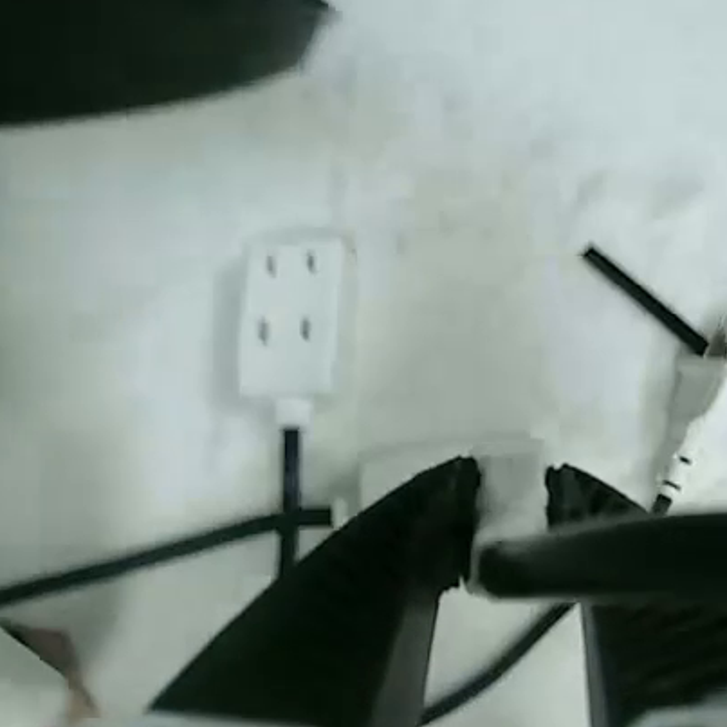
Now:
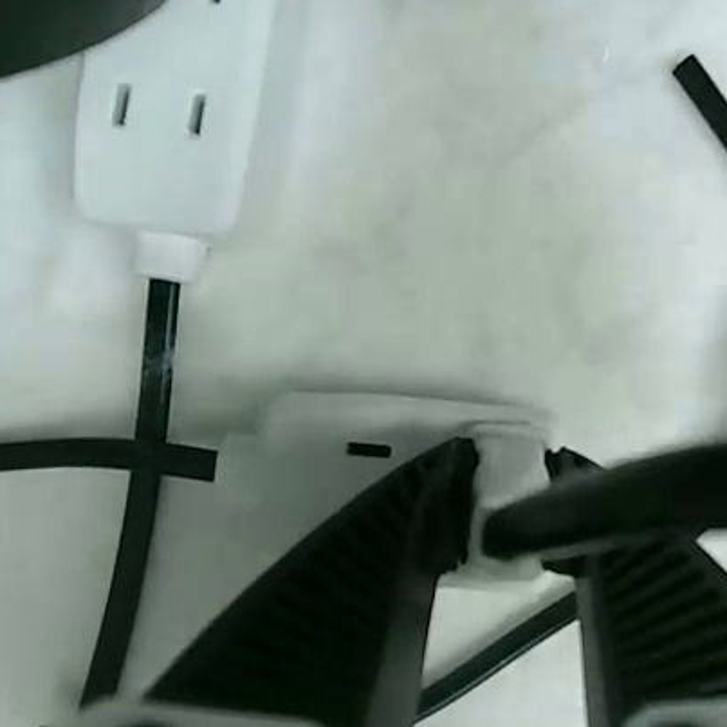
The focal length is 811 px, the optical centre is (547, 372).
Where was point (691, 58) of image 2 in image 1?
[591, 250]
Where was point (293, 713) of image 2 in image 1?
on the gripper
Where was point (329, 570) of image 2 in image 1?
on the gripper
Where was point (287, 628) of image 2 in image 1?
on the gripper
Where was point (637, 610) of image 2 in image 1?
on the gripper
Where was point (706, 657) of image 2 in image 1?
on the gripper
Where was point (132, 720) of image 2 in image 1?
on the gripper
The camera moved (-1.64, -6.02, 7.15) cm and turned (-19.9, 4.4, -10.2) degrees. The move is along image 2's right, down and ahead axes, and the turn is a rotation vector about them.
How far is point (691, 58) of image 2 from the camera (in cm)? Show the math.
Same point in image 1: (591, 250)
Lens distortion: small
Without the rotation = (591, 250) rotated by (19.9, -4.4, 10.2) degrees = (581, -60)
Disparity in y = -60 - 58 = -118 px
Pixels from centre = -60 - 372 = -432 px
Depth = (focal length * move down - pixels from centre * move ahead) / disparity = (811 * (-6.02) - (-432) * 7.15) / (-118) = (-4882.22 - (-3088.8)) / (-118) = -1793.42 / (-118) = 15.2 cm
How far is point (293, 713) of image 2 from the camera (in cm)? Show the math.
Same point in image 1: it moves with the camera, so can't triangulate
Depth ≈ 8.1 cm
